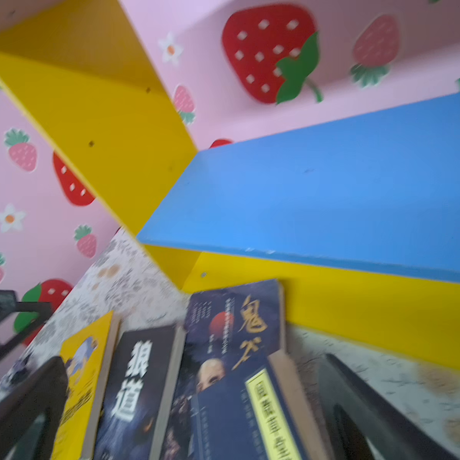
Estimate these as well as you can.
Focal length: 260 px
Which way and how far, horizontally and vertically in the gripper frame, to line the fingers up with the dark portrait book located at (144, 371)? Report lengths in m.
left by 0.064 m / down by 0.246 m

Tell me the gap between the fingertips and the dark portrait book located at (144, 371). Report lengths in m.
0.308 m

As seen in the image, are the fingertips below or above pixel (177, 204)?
below

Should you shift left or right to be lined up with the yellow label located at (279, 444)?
right

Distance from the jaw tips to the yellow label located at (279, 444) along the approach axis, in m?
0.052 m

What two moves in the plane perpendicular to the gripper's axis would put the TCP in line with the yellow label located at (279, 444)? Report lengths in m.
right by 0.074 m / down by 0.162 m

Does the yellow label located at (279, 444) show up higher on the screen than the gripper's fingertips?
no

